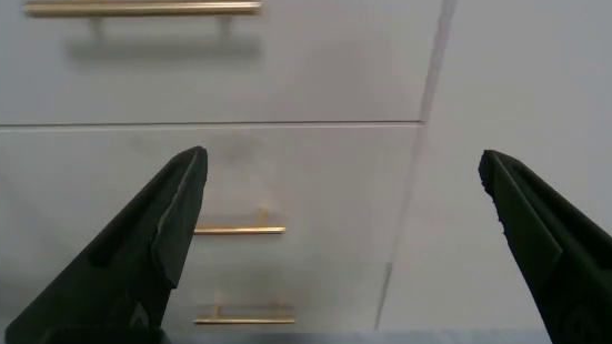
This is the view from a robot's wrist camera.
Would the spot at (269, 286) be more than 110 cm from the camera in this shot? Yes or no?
no

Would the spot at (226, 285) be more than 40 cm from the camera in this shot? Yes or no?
yes

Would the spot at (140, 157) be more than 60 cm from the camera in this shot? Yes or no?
no

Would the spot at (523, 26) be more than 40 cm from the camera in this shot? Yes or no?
no

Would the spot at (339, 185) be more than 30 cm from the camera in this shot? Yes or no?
yes

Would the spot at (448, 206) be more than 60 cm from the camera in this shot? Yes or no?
no

